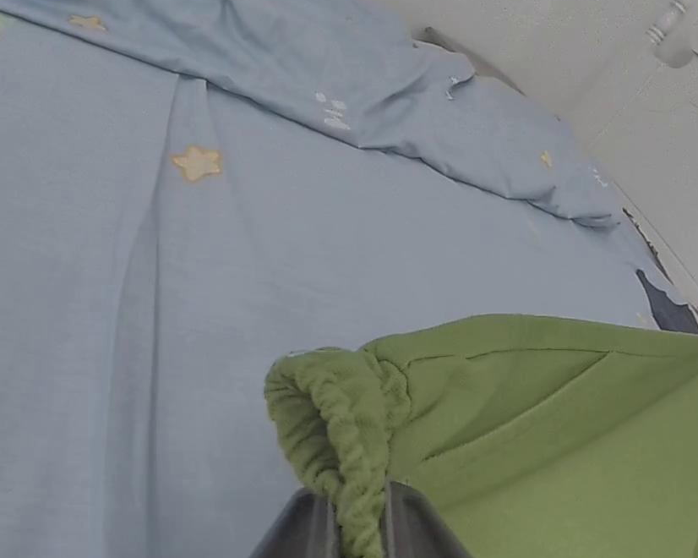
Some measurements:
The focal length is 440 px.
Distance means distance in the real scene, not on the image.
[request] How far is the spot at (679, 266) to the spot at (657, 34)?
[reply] 66.4 cm
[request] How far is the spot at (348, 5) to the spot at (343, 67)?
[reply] 19.6 cm
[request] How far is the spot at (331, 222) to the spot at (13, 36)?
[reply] 28.2 cm
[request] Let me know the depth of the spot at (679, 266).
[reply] 88.4 cm
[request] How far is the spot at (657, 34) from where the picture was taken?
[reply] 95.7 cm
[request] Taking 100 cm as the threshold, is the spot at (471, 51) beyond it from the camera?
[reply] yep
